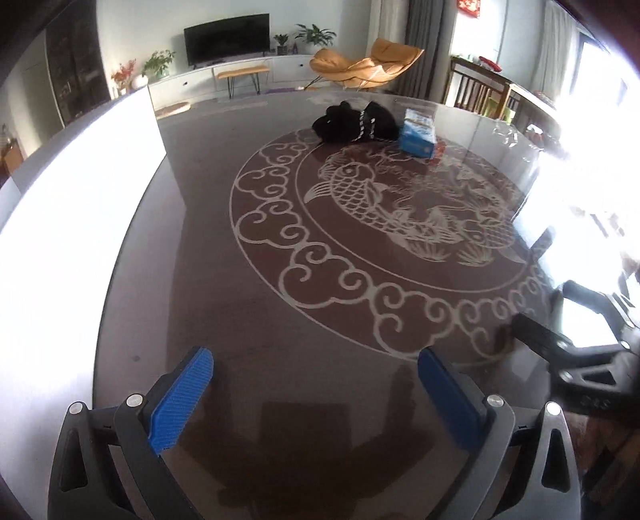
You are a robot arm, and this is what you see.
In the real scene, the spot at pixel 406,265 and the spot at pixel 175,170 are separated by 0.235 m, point to point.
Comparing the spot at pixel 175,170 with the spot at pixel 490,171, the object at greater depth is the spot at pixel 490,171.
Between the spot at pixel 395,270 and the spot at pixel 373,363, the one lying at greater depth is the spot at pixel 395,270.
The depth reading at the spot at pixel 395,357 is 0.115 m.
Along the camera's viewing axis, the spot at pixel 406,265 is 0.147 m out.
